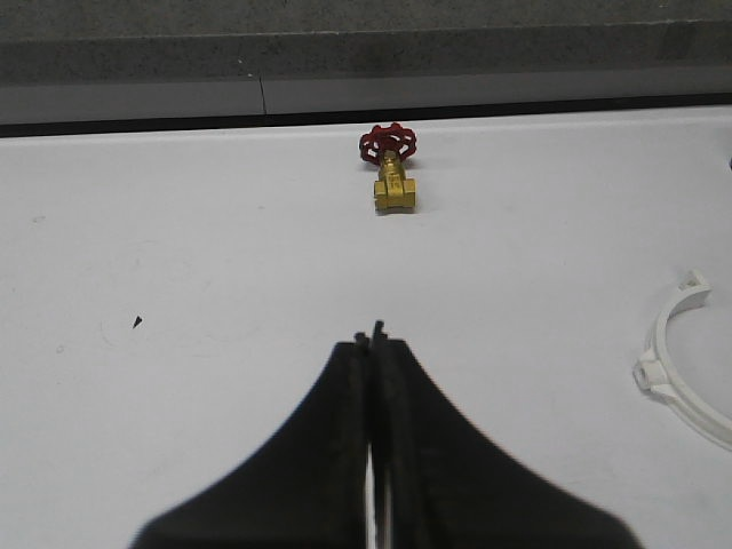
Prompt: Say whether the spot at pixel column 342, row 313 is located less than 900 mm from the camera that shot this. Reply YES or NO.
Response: YES

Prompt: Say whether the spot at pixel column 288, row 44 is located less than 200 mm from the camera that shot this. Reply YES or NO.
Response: NO

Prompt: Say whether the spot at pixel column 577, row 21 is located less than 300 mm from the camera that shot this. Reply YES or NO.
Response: NO

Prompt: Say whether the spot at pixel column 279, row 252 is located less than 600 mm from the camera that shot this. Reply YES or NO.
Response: YES

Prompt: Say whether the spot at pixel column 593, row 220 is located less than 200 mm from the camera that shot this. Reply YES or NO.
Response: NO

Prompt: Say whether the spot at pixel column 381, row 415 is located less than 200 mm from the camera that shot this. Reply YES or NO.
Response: YES

